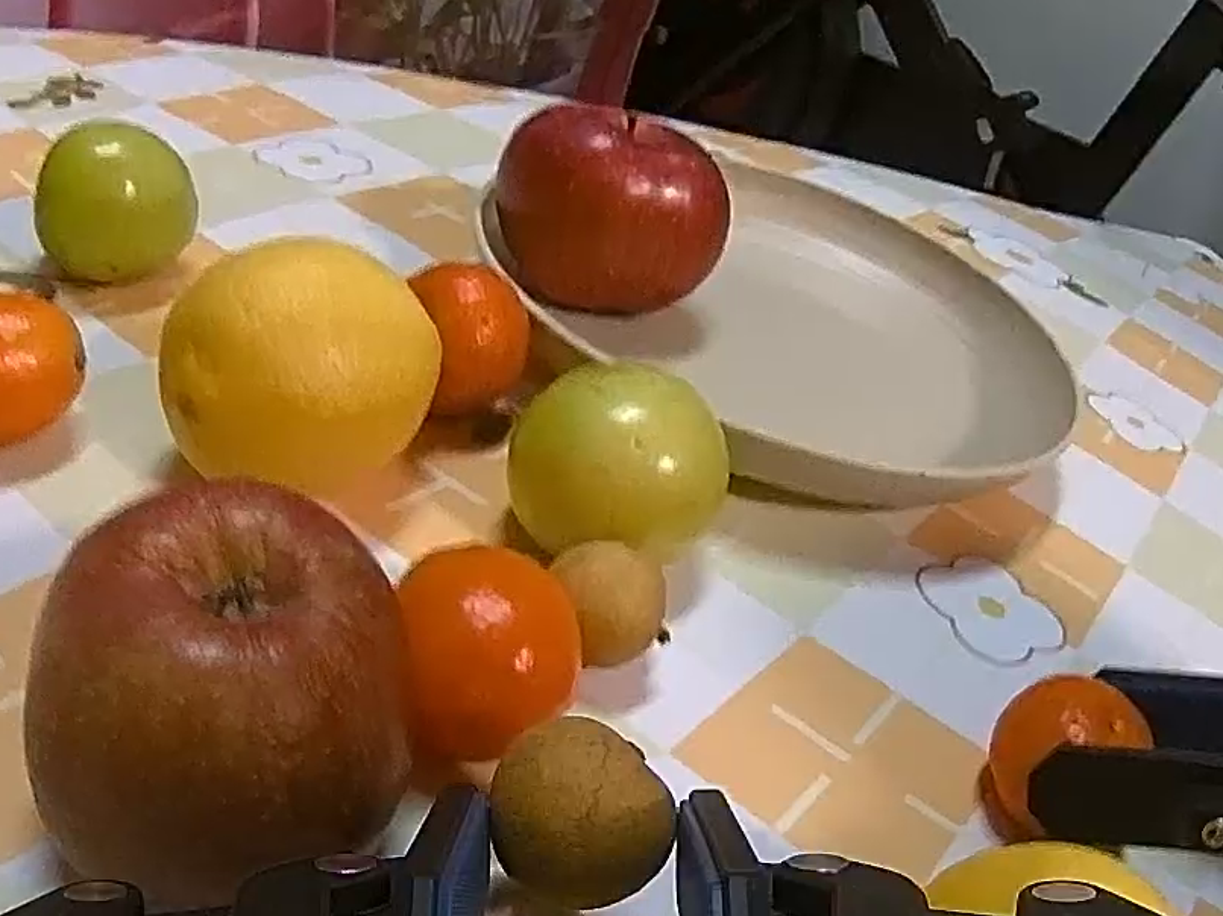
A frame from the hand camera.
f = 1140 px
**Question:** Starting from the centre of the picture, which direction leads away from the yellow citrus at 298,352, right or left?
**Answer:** right

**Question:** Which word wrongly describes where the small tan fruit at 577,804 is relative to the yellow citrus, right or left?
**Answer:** left

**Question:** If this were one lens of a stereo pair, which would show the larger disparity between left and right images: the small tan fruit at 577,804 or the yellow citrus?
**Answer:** the small tan fruit

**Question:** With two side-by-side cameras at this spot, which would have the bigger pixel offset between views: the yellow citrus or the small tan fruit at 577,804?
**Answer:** the small tan fruit

